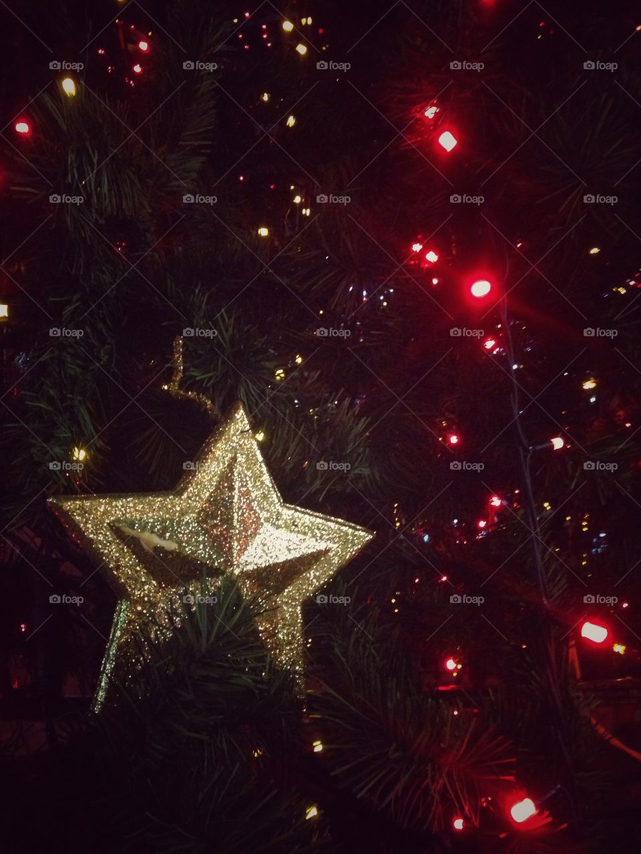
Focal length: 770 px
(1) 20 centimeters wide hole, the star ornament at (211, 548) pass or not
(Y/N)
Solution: Y.
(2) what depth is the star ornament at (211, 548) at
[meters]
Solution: 0.322 meters.
